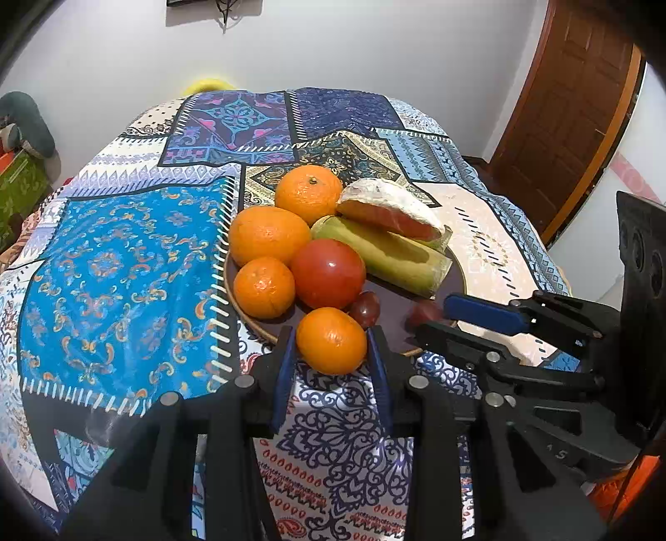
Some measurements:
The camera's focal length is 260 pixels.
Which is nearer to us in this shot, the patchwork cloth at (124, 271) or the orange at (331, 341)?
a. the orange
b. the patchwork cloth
a
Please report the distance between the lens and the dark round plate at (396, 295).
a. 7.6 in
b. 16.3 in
a
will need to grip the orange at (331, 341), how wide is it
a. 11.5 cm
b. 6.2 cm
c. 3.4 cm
c
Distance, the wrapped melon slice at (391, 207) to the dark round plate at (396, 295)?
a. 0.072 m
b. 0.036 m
a
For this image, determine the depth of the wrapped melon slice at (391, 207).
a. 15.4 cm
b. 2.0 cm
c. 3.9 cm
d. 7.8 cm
a
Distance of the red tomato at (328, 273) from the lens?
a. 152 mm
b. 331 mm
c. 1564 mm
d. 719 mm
a
